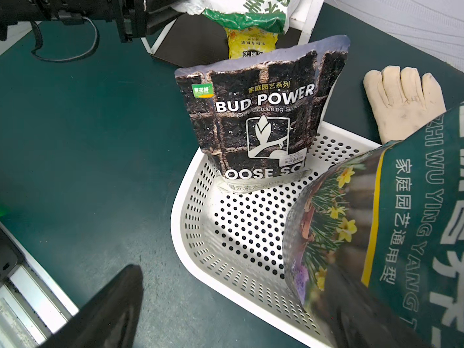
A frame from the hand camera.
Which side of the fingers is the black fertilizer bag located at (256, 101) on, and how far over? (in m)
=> Right: 0.028 metres
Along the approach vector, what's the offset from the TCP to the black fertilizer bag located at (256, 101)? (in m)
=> About 0.170 metres
